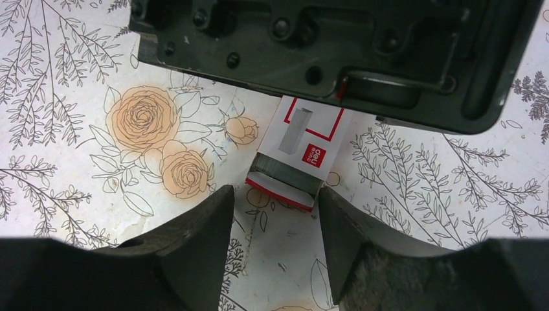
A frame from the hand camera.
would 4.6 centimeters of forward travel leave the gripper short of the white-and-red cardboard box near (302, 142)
No.

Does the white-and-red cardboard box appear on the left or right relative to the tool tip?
Right.

